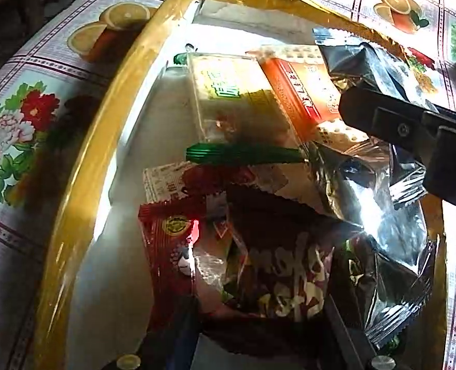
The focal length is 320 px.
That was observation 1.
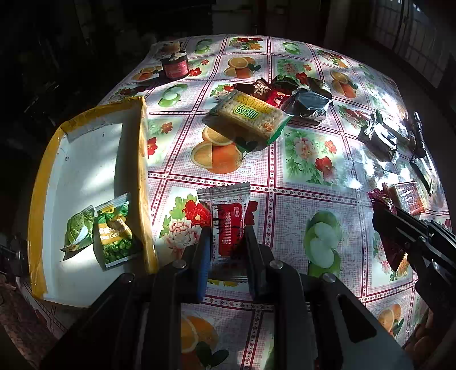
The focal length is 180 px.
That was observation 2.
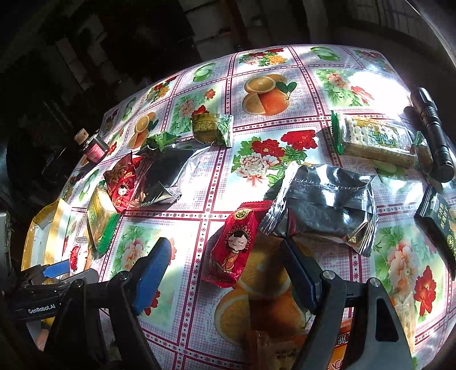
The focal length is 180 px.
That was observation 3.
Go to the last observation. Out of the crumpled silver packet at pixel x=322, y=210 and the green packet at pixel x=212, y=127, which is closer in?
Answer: the crumpled silver packet
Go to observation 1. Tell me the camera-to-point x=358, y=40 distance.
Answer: around 13.2 cm
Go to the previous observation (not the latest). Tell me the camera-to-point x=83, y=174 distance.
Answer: around 20.0 cm
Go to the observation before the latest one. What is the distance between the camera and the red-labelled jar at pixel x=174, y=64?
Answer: around 28.8 cm
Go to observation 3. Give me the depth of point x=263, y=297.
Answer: around 10.3 cm
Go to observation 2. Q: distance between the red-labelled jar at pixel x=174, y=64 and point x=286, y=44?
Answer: around 30.9 cm
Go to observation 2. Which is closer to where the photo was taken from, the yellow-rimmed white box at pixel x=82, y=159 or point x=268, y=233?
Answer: point x=268, y=233
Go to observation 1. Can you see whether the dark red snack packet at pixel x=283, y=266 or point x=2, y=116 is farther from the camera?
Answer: point x=2, y=116
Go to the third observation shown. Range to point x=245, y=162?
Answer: around 17.9 cm
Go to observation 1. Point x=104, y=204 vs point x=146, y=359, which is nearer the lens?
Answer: point x=146, y=359
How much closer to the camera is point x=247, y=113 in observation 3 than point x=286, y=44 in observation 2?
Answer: 12.6 cm
